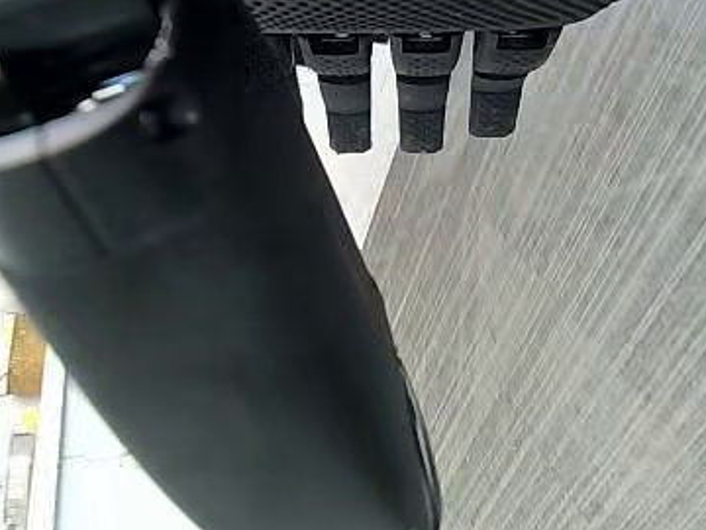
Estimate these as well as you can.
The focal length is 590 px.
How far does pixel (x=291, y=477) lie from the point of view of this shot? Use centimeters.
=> Roughly 6.3 cm.
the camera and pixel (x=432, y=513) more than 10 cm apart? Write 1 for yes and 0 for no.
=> 0
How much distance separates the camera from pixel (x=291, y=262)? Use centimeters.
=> The camera is 5.5 cm from pixel (x=291, y=262).
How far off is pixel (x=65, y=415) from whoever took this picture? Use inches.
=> Approximately 48.4 in.
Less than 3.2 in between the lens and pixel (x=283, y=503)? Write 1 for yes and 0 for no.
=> 1
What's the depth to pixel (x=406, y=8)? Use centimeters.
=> About 8.5 cm.
